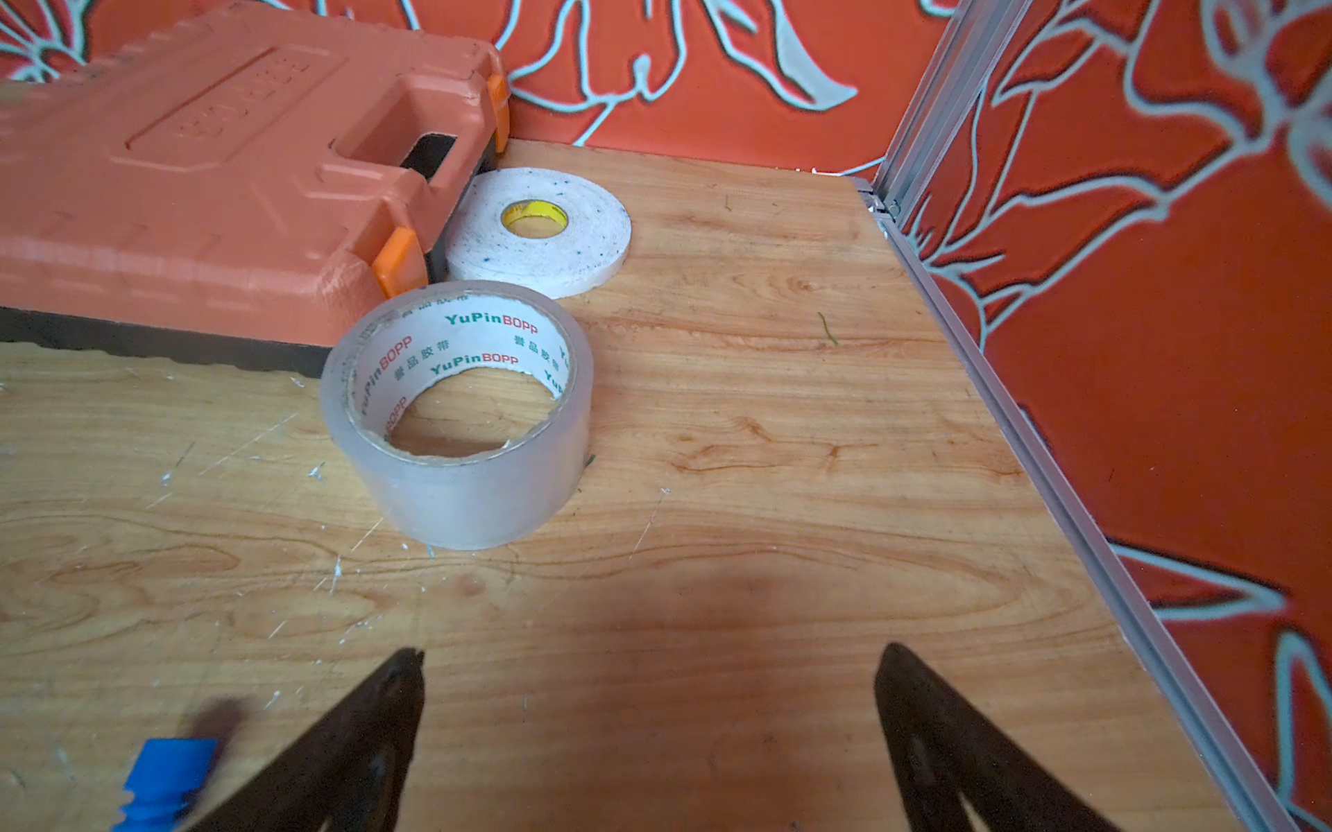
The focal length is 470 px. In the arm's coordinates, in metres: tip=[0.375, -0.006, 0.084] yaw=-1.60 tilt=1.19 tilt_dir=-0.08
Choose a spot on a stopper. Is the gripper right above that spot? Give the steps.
Stopper: at (166, 782)
Where the gripper would land: (622, 735)
Error right in the image ~ -0.120 m
Error up in the image ~ -0.015 m
Image right, in the arm's axes = (cos(yaw), sin(yaw)) = (cos(-1.60), sin(-1.60)) = (-0.029, -1.000)
Image up, in the arm's axes = (-sin(yaw), cos(yaw)) = (1.000, -0.029)
Move = error right * image right + error up * image up = -0.120 * (-0.029, -1.000) + (-0.015) * (1.000, -0.029) = (-0.012, 0.120) m
New position = tip + move = (0.375, -0.006) + (-0.012, 0.120) = (0.363, 0.114) m
Length of the move = sqrt((-0.012)**2 + 0.120**2) = 0.121 m
Lined up (within 0.02 m)? 0.121 >= 0.02, so no
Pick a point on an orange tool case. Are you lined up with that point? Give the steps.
Orange tool case: at (217, 167)
Where the gripper would land: (622, 735)
Error right in the image ~ -0.202 m
Error up in the image ~ 0.188 m
Image right, in the arm's axes = (cos(yaw), sin(yaw)) = (cos(-1.60), sin(-1.60)) = (-0.029, -1.000)
Image up, in the arm's axes = (-sin(yaw), cos(yaw)) = (1.000, -0.029)
Move = error right * image right + error up * image up = -0.202 * (-0.029, -1.000) + 0.188 * (1.000, -0.029) = (0.194, 0.197) m
New position = tip + move = (0.375, -0.006) + (0.194, 0.197) = (0.569, 0.191) m
Length of the move = sqrt(0.194**2 + 0.197**2) = 0.276 m
Lined up (within 0.02 m)? 0.276 >= 0.02, so no
